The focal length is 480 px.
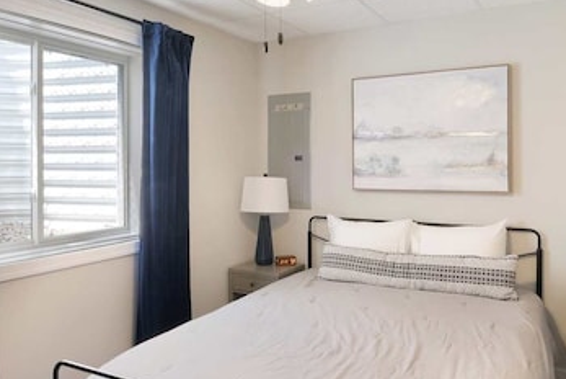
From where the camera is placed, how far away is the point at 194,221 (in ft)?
11.5

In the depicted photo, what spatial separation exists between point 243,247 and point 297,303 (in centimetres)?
139

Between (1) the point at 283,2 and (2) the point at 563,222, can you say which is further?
(2) the point at 563,222

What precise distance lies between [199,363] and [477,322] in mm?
1335

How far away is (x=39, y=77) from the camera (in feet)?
8.89

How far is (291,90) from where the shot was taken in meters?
3.97

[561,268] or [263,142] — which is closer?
[561,268]

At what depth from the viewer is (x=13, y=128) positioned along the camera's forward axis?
8.55 ft

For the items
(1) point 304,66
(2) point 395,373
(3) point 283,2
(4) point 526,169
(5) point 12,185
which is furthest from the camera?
(1) point 304,66

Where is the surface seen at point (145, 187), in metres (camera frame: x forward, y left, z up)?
(3.07, 0.85, 0.02)

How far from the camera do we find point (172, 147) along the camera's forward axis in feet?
10.4

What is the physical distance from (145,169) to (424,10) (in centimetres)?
211

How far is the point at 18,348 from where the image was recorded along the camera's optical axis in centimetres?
251

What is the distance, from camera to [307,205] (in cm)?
388

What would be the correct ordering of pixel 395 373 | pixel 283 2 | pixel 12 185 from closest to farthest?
pixel 395 373 < pixel 283 2 < pixel 12 185

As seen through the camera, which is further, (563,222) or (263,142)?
(263,142)

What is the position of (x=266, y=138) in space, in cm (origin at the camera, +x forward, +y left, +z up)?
(409, 13, 44)

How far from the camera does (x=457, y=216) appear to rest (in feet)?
10.8

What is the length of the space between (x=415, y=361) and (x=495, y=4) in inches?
93.1

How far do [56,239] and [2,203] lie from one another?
36 cm

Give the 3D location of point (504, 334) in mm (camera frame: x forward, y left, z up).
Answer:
(2153, -1019, -661)

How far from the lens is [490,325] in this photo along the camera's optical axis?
2.26 metres

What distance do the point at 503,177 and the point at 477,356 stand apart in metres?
1.57
